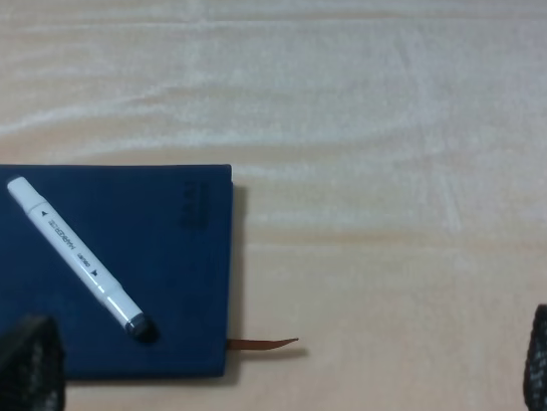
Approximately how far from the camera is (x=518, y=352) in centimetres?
38.0

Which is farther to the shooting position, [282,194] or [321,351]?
[282,194]

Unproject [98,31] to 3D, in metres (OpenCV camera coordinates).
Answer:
(-0.162, -0.161, 0.569)

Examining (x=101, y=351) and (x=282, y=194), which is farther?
(x=282, y=194)

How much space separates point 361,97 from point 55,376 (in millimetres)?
441

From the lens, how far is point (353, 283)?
409mm

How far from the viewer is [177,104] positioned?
0.51 metres

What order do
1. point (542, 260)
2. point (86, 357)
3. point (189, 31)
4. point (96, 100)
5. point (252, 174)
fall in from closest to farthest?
point (86, 357) → point (542, 260) → point (252, 174) → point (96, 100) → point (189, 31)

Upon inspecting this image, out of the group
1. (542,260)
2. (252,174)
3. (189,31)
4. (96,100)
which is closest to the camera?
(542,260)

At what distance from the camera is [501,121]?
1.651 ft

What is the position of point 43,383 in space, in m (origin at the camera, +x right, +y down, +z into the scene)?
(-0.039, 0.030, 0.105)

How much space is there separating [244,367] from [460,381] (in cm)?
12.9

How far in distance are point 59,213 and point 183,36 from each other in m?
0.23

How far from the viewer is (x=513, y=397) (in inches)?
14.29

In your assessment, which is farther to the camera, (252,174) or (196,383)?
(252,174)

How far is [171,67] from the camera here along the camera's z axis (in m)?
0.54

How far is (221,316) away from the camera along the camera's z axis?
0.38 meters

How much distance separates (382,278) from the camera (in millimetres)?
411

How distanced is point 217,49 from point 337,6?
0.434ft

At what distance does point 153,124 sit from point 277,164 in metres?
0.11

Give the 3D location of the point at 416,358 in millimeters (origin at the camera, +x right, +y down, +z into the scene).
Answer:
(87, 93, 377)

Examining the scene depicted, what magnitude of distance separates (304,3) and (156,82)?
176mm

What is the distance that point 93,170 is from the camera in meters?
0.44
